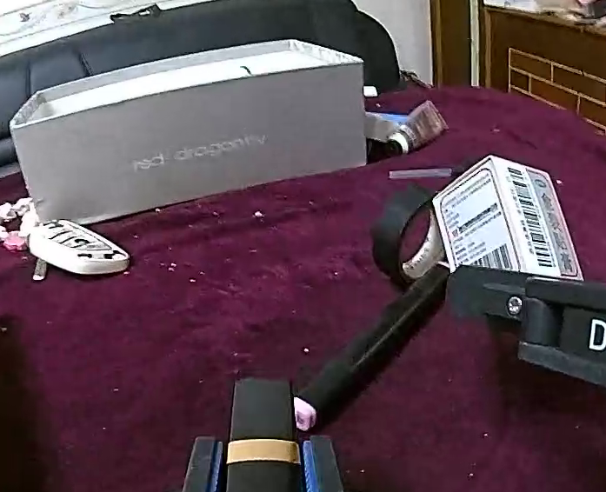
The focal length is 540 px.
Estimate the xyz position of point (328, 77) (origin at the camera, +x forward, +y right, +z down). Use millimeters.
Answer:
(427, 22, -140)

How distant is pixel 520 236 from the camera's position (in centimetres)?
16.3

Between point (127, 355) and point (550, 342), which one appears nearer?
point (550, 342)

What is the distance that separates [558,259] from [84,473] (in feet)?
0.691

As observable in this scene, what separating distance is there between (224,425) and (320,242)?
169 millimetres

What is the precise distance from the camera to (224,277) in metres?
0.339

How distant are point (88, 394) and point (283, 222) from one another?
201 mm

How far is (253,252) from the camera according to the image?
0.365 m

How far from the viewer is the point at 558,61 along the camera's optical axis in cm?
112.5

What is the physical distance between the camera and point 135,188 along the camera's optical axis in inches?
16.32

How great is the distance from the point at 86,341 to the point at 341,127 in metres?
0.277

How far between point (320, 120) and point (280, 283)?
176 mm

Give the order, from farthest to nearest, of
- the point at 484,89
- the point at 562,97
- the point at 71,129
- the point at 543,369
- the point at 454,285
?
the point at 562,97 → the point at 484,89 → the point at 71,129 → the point at 543,369 → the point at 454,285

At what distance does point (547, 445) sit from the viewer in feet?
0.671

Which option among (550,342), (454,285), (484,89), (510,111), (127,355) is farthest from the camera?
(484,89)

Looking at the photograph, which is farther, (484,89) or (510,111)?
(484,89)

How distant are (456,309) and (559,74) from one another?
1.205 m

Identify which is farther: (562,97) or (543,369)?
(562,97)

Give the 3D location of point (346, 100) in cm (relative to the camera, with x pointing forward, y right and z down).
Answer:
(44.3, 3.8, -12.5)

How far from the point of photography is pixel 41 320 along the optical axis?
0.310 metres

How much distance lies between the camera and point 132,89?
1.784 ft

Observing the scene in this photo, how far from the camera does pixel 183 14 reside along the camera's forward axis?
143.3 cm

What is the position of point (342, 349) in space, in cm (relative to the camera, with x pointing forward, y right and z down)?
(27.1, 2.1, 5.3)
